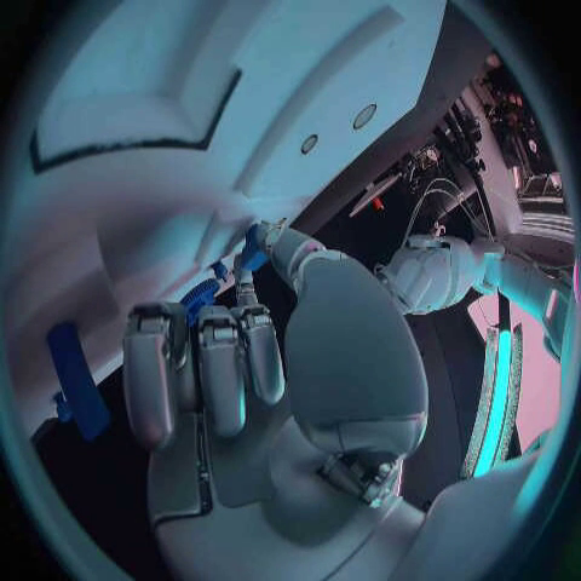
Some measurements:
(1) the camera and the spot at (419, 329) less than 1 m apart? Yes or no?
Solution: No
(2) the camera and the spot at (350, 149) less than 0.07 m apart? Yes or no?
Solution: No
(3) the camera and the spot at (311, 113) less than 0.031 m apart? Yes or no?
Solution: No
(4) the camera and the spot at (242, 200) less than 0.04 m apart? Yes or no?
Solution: No
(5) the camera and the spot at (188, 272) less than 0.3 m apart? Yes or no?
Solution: Yes
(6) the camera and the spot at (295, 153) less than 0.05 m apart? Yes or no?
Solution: No
